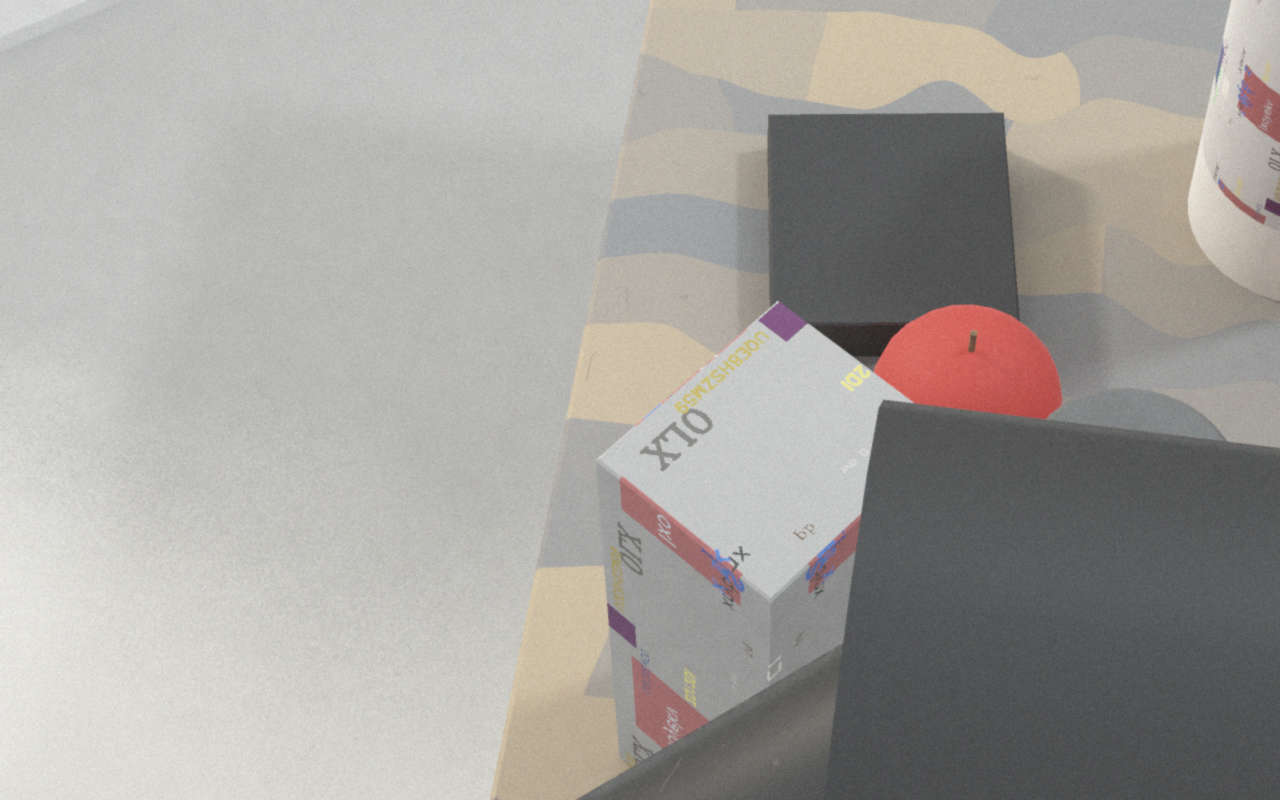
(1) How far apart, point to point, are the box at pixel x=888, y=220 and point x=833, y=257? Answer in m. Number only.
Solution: 0.03
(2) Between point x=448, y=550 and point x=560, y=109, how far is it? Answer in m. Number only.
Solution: 0.39
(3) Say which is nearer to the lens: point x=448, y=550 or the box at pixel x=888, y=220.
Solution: box at pixel x=888, y=220
